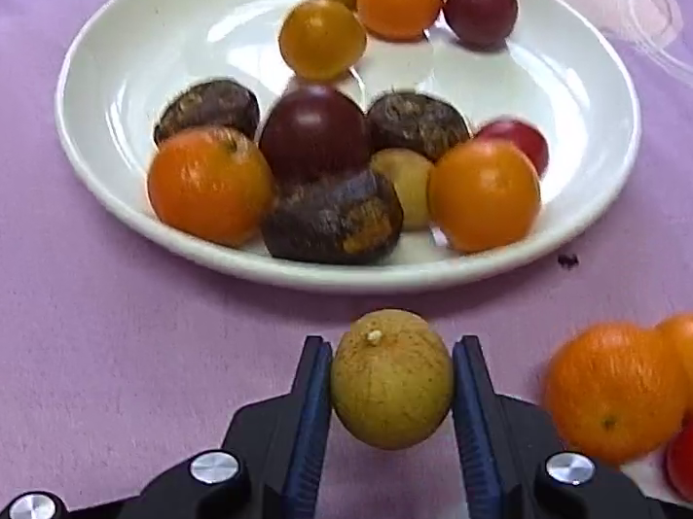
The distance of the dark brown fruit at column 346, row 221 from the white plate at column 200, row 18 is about 190 millimeters.
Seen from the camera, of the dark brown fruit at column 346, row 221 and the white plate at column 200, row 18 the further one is the white plate.
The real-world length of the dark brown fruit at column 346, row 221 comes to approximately 41 millimeters.
